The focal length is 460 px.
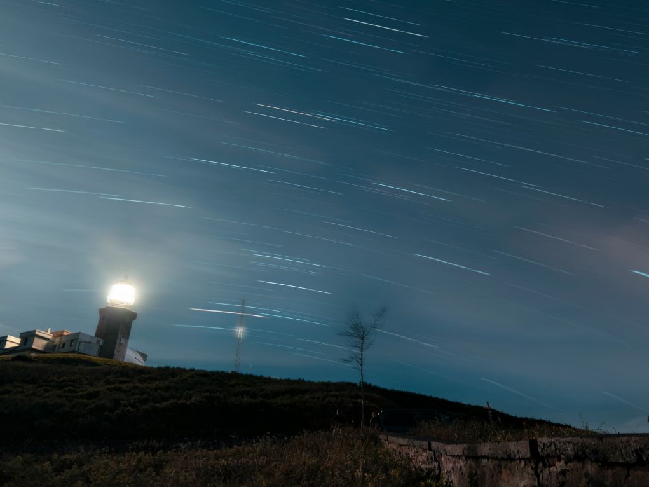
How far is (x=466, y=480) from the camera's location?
21.4 ft

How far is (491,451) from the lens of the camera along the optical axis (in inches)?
234

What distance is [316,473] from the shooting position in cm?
806

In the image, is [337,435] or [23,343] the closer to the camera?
[337,435]

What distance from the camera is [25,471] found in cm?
1030

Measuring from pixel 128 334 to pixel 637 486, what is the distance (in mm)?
70116

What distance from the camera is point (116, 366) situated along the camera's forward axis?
45184 millimetres

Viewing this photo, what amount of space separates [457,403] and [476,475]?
112 ft

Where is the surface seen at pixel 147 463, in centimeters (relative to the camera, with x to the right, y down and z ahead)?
(-416, 521, 1115)

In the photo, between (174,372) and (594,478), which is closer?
(594,478)

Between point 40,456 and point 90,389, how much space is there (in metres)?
18.0

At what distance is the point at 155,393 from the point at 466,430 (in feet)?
78.0

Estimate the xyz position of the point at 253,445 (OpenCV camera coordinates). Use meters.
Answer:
(-2.05, 5.90, 13.57)

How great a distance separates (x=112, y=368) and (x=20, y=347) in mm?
35952

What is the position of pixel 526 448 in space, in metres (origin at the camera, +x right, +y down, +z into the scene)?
(2.35, 2.39, 5.22)

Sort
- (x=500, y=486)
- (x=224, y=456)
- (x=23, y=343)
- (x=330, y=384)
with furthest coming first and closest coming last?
(x=23, y=343)
(x=330, y=384)
(x=224, y=456)
(x=500, y=486)

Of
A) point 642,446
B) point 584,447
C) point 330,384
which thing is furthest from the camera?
point 330,384

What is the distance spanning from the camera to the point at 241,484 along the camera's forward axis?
8.12 meters

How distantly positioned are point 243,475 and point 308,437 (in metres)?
3.33

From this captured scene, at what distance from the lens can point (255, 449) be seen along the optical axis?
39.2ft

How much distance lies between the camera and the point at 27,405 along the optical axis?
23.4m

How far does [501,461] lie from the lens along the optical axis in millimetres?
5763

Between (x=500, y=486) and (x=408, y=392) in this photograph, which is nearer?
(x=500, y=486)
